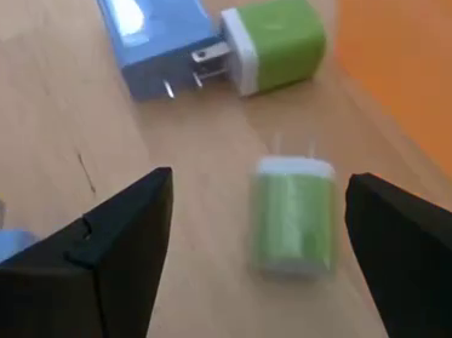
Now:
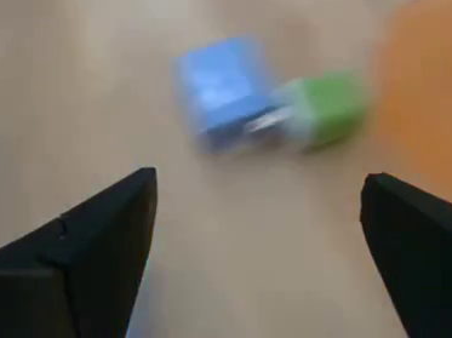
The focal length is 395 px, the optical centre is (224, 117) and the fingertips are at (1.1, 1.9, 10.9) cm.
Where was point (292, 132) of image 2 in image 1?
[233, 71]
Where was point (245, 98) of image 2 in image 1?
[173, 29]
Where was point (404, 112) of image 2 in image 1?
[366, 51]
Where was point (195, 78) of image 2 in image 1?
[112, 6]
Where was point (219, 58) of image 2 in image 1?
out of view
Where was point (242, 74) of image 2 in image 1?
[169, 2]
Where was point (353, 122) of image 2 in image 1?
[311, 58]
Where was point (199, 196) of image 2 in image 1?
[120, 149]
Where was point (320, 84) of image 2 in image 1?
[268, 8]
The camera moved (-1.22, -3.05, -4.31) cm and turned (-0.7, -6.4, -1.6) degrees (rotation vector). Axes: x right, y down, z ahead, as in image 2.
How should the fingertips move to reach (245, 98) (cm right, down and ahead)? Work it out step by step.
In image 1: (173, 29)
Lens distortion: small
Without the rotation = (173, 29) rotated by (0.7, 6.4, 1.6) degrees = (220, 24)
Disparity in y = 24 - 98 = -74 px
Pixels from centre = 24 - 117 = -93 px
Depth = (focal length * move down - pixels from centre * move ahead) / disparity = (395 * (-3.05) - (-93) * (-4.31)) / (-74) = (-1204.75 - 400.83) / (-74) = -1605.58 / (-74) = 21.7 cm
Right of the camera = (x - centre x) * depth / focal length = (245 - 224) * 21.7 / 395 = 1.2 cm
Down from the camera = (y - centre y) * depth / focal length = (98 - 117) * 21.7 / 395 = -1.0 cm
Offset = (right, down, depth) - fingertips = (1.2, -1.0, 21.7) - (1.1, 1.9, 10.9) = (0.1, -2.9, 10.8) cm
Between the fingers? no
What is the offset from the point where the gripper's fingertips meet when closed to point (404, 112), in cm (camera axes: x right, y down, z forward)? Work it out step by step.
In image 1: (366, 51)
Lens distortion: small
Without the rotation = (366, 51) rotated by (0.7, 6.4, 1.6) degrees = (420, 48)
Disparity in y = 48 - 112 = -64 px
Pixels from centre = 48 - 117 = -69 px
Depth = (focal length * move down - pixels from centre * move ahead) / disparity = (395 * (-3.05) - (-69) * (-4.31)) / (-64) = (-1204.75 - 297.39) / (-64) = -1502.14 / (-64) = 23.5 cm
Right of the camera = (x - centre x) * depth / focal length = (404 - 224) * 23.5 / 395 = 10.7 cm
Down from the camera = (y - centre y) * depth / focal length = (112 - 117) * 23.5 / 395 = -0.3 cm
Offset = (right, down, depth) - fingertips = (10.7, -0.3, 23.5) - (1.1, 1.9, 10.9) = (9.6, -2.2, 12.6) cm
Between the fingers? no
